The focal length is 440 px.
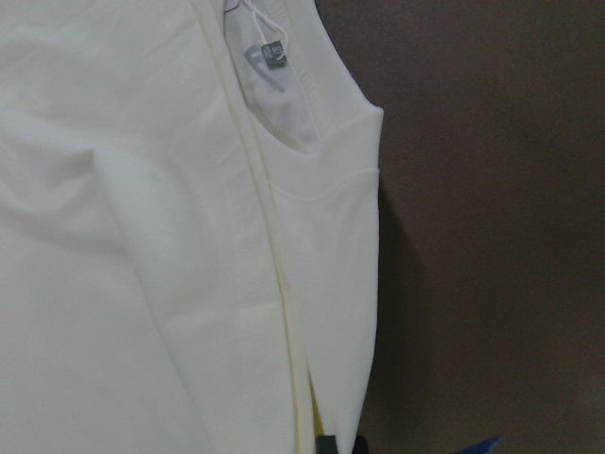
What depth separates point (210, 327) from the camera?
22.4 centimetres

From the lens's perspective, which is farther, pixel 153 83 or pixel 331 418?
pixel 153 83

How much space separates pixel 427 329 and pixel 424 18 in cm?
15.9

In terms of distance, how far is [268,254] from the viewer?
0.730 feet

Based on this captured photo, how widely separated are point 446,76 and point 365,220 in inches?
3.43

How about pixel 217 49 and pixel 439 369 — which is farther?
pixel 217 49

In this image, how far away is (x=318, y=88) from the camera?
0.23 m

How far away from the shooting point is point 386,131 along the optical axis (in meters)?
0.23

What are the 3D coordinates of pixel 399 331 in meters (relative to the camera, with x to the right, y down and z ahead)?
(0.049, 0.055, 0.225)

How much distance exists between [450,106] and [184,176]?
0.15 meters

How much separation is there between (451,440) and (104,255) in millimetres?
220

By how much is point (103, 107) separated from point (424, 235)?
0.21 m

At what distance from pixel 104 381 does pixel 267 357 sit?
0.12 metres

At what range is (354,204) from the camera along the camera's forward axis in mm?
208

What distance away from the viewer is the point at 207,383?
21.7cm

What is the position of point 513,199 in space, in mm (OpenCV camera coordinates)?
(102, -13, 212)

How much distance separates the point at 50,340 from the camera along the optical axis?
278 mm

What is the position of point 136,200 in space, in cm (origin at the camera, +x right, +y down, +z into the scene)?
(-9.6, -1.4, 25.1)

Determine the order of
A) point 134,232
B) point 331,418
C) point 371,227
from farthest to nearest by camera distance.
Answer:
point 134,232
point 371,227
point 331,418

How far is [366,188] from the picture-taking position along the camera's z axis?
0.21 metres

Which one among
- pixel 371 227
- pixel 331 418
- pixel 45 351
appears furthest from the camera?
pixel 45 351

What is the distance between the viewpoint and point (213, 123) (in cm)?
24.7
